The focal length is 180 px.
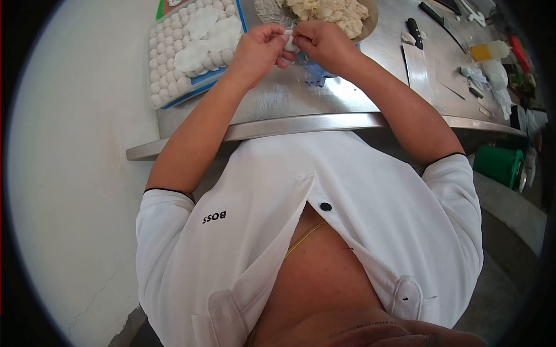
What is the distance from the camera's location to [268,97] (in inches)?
16.80

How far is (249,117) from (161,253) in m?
0.374

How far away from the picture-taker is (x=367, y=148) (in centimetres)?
24.5

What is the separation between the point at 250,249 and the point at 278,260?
0.086ft

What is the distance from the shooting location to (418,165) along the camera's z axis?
0.763 ft

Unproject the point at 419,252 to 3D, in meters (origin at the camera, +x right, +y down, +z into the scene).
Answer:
(0.126, 0.078, 0.111)

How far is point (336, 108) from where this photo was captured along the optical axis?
421mm

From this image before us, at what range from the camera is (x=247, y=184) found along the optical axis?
0.209m

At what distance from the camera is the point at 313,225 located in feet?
0.536

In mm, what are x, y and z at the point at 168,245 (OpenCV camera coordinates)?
(-132, 91, 162)

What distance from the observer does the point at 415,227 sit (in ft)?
0.430

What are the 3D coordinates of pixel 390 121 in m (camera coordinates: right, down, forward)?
(0.177, -0.074, 0.242)

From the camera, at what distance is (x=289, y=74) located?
40.8 cm

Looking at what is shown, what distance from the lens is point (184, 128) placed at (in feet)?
0.780
